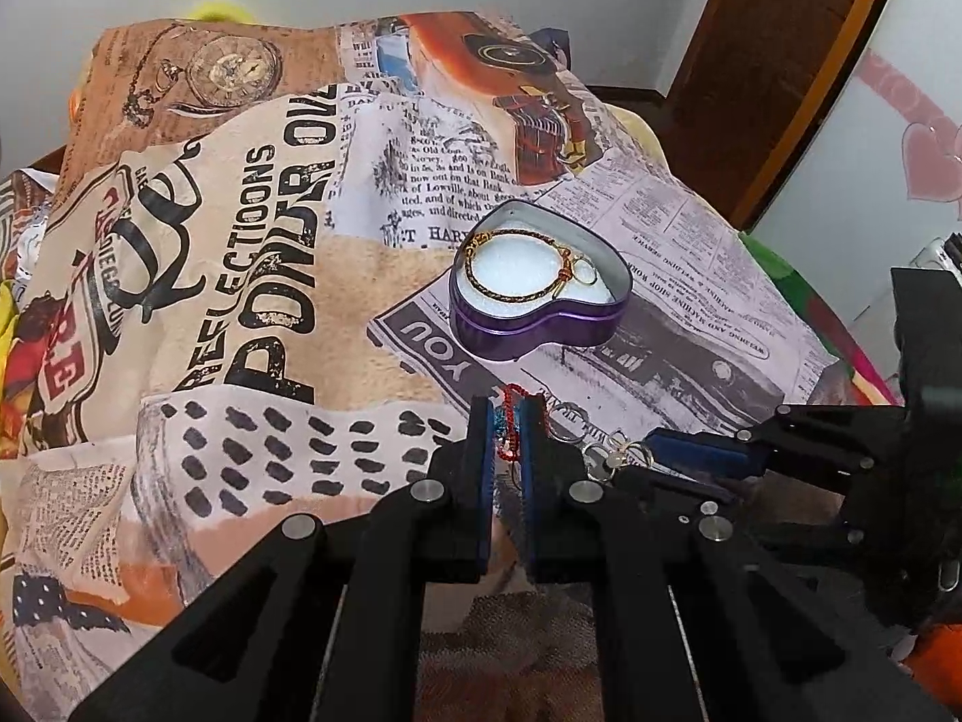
> how wide the purple heart-shaped jewelry box seen at (567,322) is? A rough figure will do. Tell me briefly.
Probably around 98 mm.
> the newspaper-print blanket seen at (234,352) or the purple heart-shaped jewelry box seen at (567,322) nearer to camera
Tell me briefly.
The newspaper-print blanket sits closer.
